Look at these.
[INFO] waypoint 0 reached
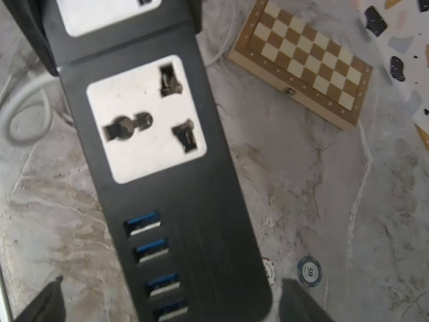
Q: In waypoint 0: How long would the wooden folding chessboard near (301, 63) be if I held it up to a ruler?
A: Approx. 24.1 cm
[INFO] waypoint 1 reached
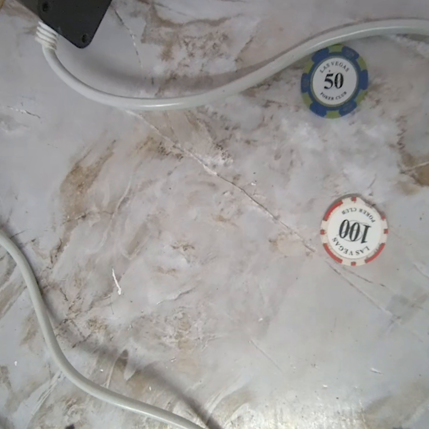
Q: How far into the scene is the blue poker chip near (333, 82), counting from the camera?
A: Approx. 21.5 cm
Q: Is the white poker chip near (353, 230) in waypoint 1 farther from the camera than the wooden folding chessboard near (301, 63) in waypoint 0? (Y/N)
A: N
